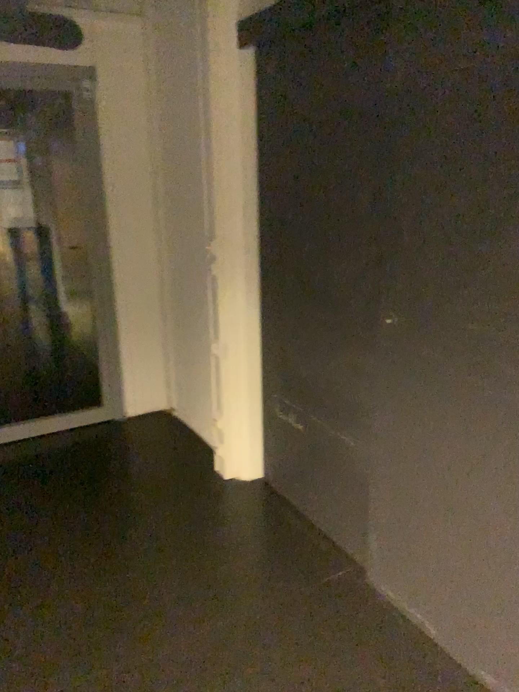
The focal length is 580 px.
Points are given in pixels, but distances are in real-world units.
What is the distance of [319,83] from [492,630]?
185 cm

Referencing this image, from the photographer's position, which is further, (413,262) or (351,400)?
(351,400)

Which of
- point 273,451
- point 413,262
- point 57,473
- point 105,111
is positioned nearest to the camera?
point 413,262

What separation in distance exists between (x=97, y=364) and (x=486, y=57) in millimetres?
2880

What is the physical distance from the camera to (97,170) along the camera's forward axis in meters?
3.32

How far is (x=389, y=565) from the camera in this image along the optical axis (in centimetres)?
205

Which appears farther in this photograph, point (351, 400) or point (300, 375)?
point (300, 375)

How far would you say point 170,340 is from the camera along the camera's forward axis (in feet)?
11.8

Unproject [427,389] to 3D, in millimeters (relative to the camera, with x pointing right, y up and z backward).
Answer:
(513, -155, -1758)

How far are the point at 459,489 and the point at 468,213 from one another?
0.79 meters

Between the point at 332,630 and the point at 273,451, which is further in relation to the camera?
the point at 273,451

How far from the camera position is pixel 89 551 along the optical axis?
7.91ft

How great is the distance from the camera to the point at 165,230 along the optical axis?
3412mm

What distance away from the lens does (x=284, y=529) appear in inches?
100

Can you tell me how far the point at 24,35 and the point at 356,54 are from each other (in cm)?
197

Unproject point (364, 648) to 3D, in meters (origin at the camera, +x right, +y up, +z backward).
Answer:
(0.35, -1.02, -1.91)

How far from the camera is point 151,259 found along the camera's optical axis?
3561 millimetres

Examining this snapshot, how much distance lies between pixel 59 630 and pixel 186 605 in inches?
17.4

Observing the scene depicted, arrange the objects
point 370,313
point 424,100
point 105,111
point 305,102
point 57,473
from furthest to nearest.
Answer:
point 105,111 > point 57,473 > point 305,102 > point 370,313 > point 424,100

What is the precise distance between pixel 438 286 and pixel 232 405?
144cm

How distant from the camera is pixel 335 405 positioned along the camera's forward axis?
7.45 feet

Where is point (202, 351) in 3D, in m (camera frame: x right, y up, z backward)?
(-0.31, -0.07, -3.17)

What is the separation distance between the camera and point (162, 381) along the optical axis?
3807 millimetres
